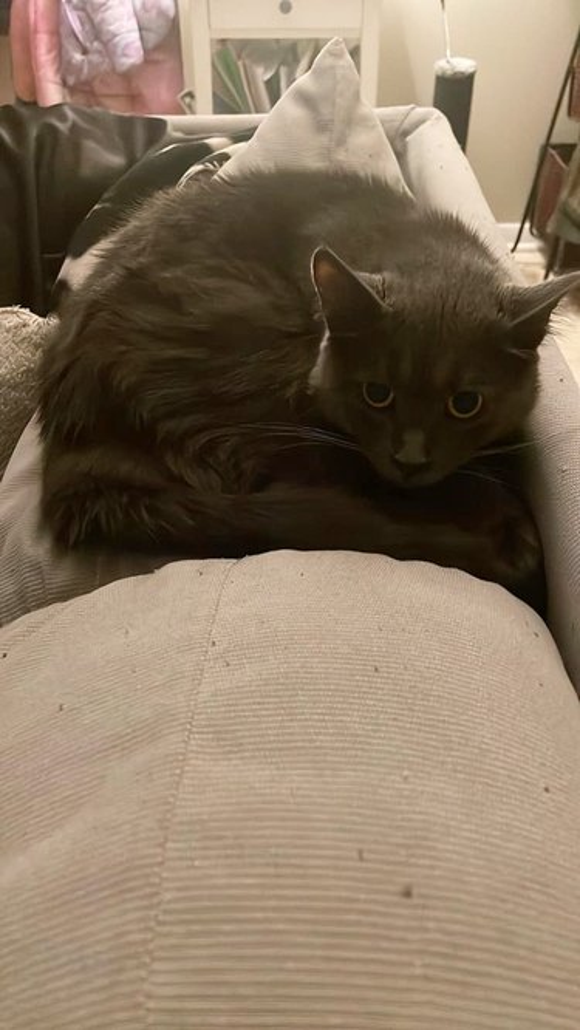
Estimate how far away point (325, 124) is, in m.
1.552
